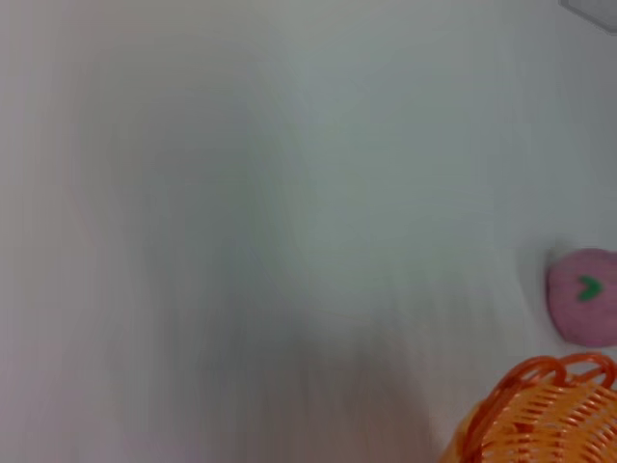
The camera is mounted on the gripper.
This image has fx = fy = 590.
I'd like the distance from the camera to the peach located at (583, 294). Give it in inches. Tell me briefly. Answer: 13.7 in, roughly.
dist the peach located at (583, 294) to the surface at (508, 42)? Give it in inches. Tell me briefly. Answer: It's about 8.0 in.
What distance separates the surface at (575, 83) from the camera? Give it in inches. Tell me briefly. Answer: Estimated at 20.0 in.
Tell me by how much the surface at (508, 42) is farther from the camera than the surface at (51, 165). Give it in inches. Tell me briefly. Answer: That's about 9.9 in.
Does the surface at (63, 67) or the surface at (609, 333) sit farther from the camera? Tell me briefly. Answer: I'd go with the surface at (609, 333).
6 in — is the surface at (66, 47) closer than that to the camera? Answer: No.
